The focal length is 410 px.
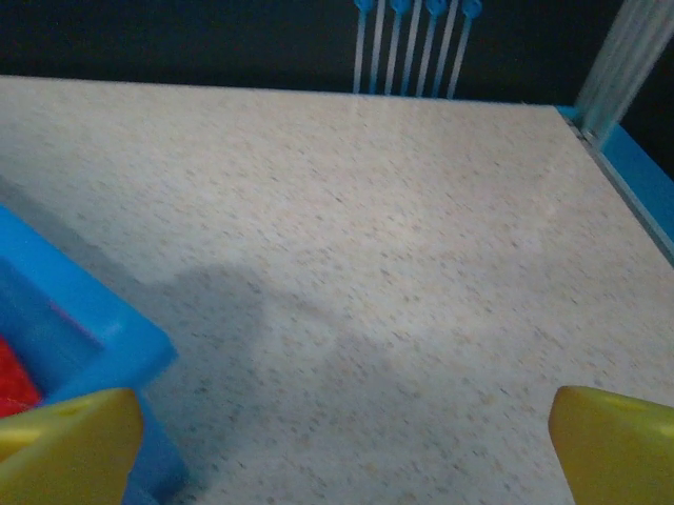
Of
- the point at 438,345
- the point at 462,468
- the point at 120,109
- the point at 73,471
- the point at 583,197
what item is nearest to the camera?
the point at 73,471

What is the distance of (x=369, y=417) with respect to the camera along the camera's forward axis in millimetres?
209

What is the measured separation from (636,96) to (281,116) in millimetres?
378

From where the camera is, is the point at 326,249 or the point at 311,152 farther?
the point at 311,152

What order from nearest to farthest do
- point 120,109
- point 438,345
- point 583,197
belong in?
1. point 438,345
2. point 583,197
3. point 120,109

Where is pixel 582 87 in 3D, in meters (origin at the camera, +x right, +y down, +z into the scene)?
(0.283, -0.196, 0.472)

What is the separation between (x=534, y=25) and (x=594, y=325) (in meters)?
0.337

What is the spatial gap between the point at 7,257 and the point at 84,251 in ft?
0.539

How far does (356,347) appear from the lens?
9.30 inches

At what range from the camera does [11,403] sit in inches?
7.46

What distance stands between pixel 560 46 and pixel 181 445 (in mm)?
512

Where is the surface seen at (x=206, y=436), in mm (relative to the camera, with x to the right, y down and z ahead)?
(-64, 87, 198)

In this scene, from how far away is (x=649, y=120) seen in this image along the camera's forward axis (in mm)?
422

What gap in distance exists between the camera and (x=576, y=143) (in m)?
0.409

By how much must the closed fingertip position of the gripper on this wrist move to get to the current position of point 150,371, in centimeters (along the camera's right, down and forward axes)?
(-5.1, -0.5, 1.4)

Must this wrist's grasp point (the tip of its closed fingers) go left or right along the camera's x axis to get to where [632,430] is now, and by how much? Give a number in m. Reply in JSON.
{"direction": "right", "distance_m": 0.048}

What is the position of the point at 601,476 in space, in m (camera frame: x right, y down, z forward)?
(0.049, 0.041, 0.077)

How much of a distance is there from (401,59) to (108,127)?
1.015ft

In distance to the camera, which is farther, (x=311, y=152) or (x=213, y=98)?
(x=213, y=98)

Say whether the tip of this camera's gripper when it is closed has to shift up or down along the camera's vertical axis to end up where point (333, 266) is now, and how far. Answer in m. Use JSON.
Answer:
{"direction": "up", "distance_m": 0.028}

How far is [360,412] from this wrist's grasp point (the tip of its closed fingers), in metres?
0.126

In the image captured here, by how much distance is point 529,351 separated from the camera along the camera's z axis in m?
0.240

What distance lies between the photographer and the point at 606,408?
0.077 metres

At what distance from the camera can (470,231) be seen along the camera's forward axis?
0.310m

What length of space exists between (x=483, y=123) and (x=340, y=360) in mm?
315

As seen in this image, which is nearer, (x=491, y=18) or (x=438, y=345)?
(x=438, y=345)

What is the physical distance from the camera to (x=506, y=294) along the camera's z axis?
0.270m
